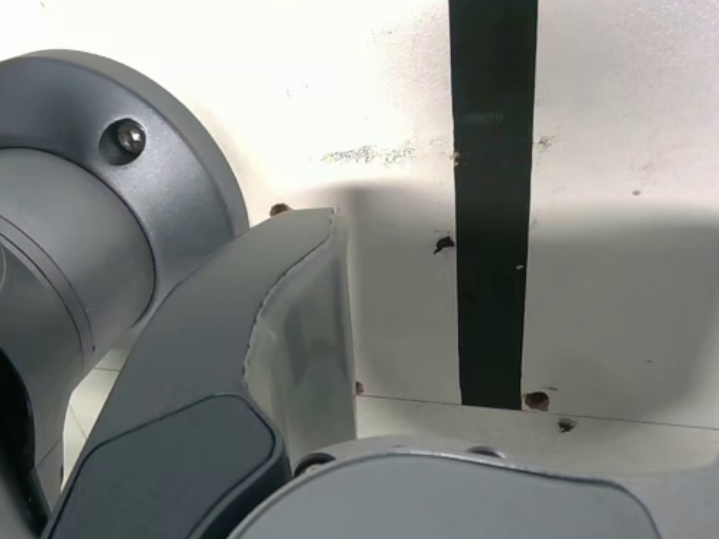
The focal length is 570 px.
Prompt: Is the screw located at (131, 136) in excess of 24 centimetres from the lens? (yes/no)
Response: No.

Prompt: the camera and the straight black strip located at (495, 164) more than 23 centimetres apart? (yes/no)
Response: No.

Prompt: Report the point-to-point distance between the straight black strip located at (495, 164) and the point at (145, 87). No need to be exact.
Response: It comes to 10 centimetres.

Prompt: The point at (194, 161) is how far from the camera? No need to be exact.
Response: It's roughly 16 centimetres from the lens.

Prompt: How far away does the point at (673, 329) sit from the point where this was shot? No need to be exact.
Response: Roughly 17 centimetres from the viewpoint.

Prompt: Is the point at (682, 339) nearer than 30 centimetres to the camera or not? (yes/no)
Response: Yes.

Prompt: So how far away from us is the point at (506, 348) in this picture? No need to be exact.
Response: Roughly 18 centimetres.

